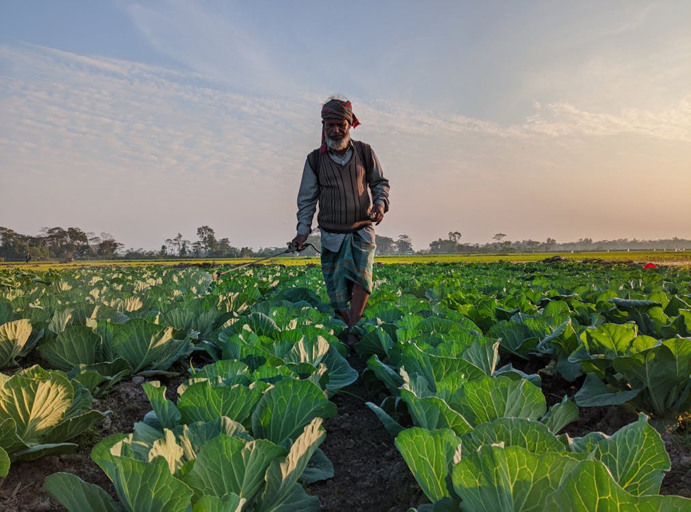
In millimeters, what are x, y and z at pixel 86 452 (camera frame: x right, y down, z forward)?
(-1200, 912, 1911)

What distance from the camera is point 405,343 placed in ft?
7.52

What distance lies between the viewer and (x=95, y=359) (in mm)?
2805

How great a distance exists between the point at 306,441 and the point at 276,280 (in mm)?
8930

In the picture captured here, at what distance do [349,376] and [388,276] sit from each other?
1087 centimetres

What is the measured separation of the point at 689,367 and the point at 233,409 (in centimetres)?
229

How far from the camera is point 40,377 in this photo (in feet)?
6.18

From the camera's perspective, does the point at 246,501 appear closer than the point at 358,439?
Yes

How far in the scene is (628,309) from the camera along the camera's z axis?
3.80m

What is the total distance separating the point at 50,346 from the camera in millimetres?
2600

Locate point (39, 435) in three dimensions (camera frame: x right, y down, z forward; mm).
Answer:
(-1314, 772, 1771)

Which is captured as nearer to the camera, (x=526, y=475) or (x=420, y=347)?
(x=526, y=475)

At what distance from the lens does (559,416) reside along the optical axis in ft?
5.05

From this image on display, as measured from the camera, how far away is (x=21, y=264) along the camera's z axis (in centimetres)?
4303

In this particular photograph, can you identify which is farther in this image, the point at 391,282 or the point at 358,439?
the point at 391,282

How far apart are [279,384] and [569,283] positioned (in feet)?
22.4

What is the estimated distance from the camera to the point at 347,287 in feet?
13.9

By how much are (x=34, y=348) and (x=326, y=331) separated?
2534 millimetres

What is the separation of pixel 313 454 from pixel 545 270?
15332 mm

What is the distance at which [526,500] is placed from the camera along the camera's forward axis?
3.03 ft

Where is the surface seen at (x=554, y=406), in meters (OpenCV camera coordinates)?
(0.77, 0.56, 1.53)

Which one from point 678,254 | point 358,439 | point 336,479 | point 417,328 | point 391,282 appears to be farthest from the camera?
point 678,254

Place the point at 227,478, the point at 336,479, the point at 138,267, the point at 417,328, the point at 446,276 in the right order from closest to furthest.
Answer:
the point at 227,478, the point at 336,479, the point at 417,328, the point at 446,276, the point at 138,267
